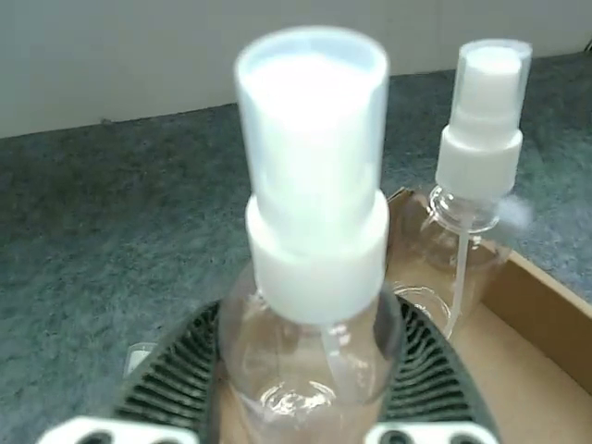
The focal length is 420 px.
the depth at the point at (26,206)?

0.278 m

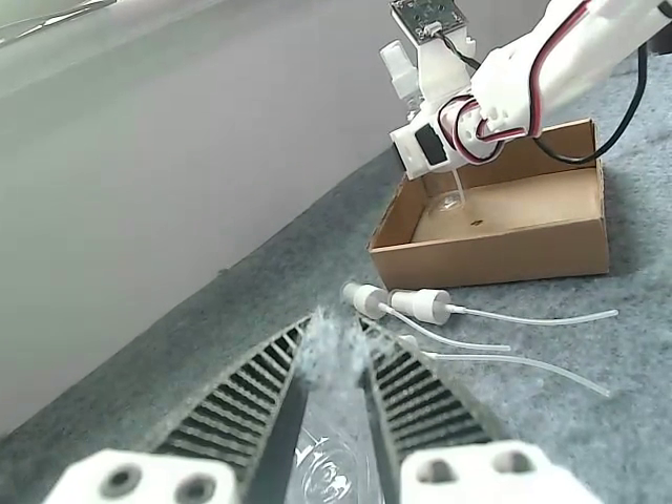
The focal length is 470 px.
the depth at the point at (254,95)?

0.519 m

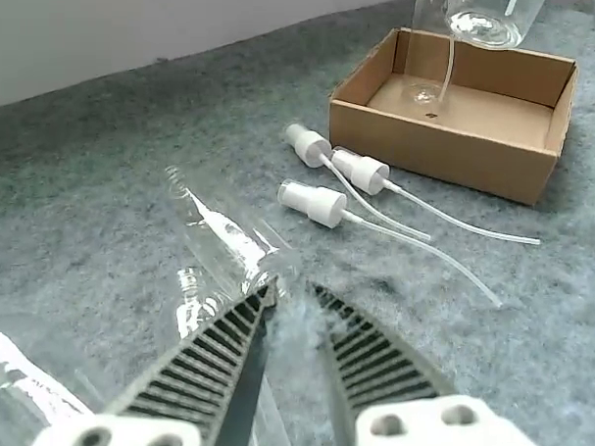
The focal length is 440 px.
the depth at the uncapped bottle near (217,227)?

0.284 m

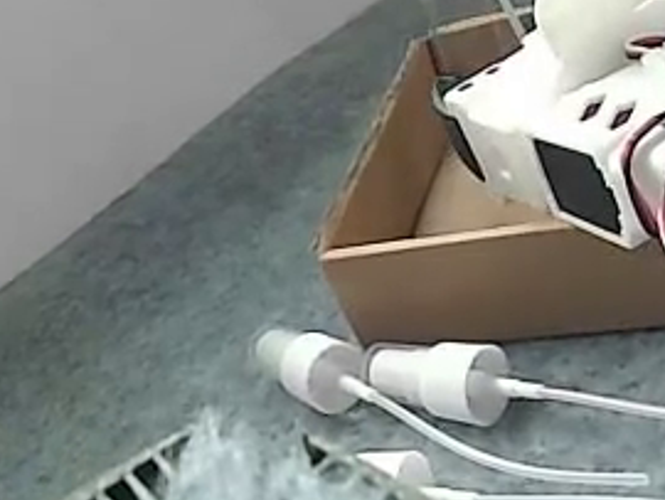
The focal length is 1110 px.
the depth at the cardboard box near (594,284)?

0.328 m

